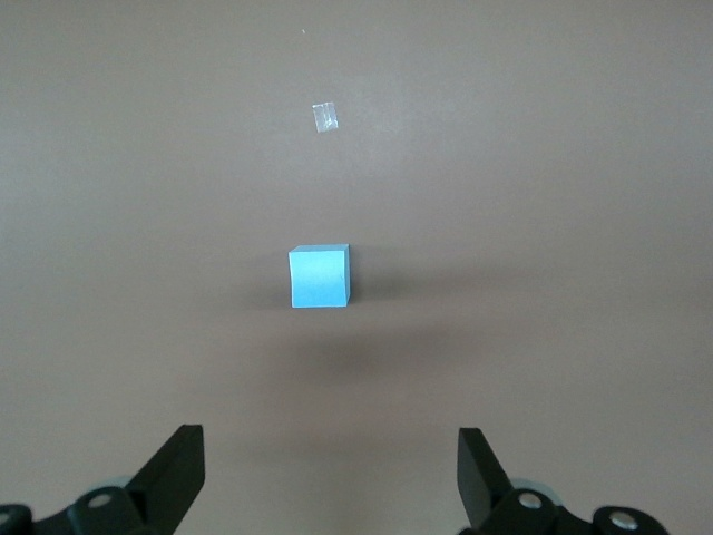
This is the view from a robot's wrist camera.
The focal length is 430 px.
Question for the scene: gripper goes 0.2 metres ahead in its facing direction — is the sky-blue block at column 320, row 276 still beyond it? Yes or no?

Yes

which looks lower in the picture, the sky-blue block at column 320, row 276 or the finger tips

The finger tips

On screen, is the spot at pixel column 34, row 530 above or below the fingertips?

Below

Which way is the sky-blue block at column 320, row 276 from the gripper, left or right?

Left

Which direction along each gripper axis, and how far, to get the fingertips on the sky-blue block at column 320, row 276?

0.032 metres left, 0.031 metres up and 0.296 metres forward

